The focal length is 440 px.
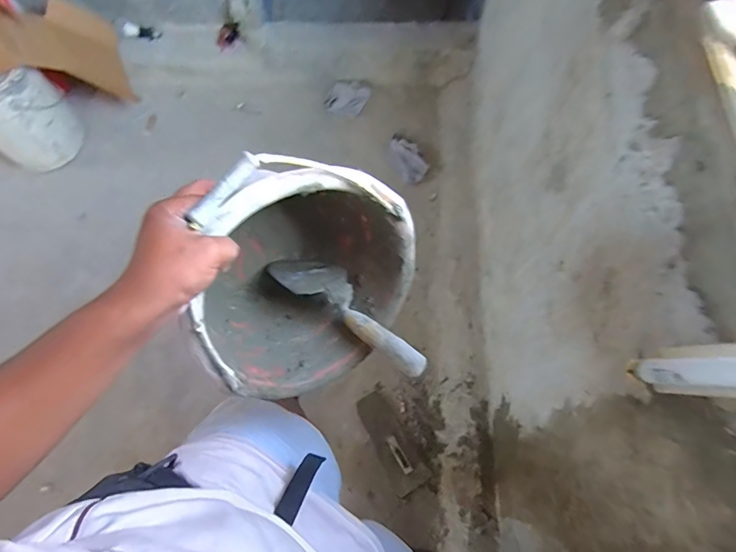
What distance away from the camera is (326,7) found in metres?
1.80

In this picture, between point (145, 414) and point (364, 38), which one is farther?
point (364, 38)

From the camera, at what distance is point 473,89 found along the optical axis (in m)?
1.53

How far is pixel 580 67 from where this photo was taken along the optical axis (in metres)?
0.77

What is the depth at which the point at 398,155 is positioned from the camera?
1.60m

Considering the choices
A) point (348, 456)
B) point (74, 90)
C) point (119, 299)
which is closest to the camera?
point (119, 299)

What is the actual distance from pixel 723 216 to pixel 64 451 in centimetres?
155.2

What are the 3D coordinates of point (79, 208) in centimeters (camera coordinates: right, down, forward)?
(-104.8, -24.7, 160.5)

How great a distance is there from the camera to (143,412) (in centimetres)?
132.1

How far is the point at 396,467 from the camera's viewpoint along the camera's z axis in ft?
4.20

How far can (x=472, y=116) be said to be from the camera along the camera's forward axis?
153.3cm

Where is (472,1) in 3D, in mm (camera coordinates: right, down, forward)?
(391, -1022, 1646)

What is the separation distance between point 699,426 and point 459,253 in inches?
41.34

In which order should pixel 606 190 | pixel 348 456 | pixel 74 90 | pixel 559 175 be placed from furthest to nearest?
pixel 74 90 > pixel 348 456 > pixel 559 175 > pixel 606 190

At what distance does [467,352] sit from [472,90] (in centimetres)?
89.6

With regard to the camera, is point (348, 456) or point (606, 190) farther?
point (348, 456)

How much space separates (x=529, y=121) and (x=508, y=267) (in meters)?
0.35

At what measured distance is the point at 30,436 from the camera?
1.134ft

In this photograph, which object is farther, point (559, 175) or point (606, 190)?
point (559, 175)

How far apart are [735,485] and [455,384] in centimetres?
94.0

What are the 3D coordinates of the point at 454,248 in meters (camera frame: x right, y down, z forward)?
(0.292, -0.093, 1.498)

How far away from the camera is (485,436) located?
125.0 centimetres

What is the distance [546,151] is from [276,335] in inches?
26.78
